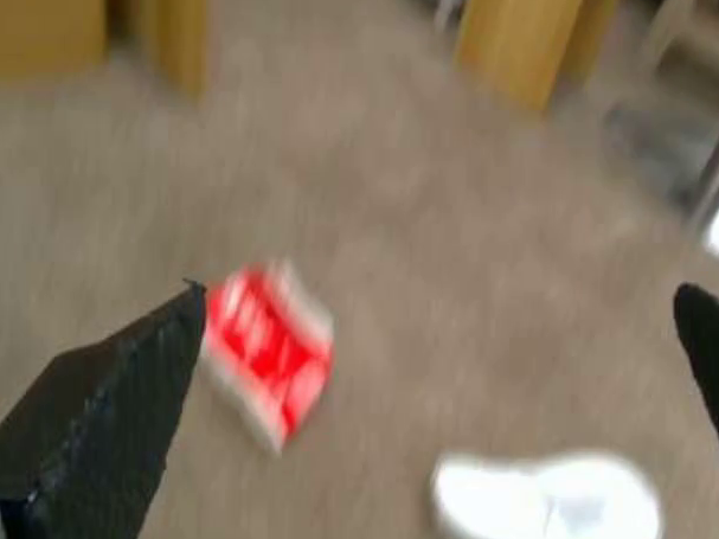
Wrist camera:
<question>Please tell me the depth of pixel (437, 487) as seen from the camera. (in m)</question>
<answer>0.618m.</answer>
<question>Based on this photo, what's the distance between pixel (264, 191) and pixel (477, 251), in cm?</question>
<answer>35.9cm.</answer>
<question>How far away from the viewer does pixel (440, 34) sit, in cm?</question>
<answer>155.5cm.</answer>
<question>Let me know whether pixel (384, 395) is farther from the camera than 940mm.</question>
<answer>Nope.</answer>
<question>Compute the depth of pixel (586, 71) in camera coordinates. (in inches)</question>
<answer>60.3in.</answer>
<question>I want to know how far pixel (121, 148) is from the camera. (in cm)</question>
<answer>88.9cm.</answer>
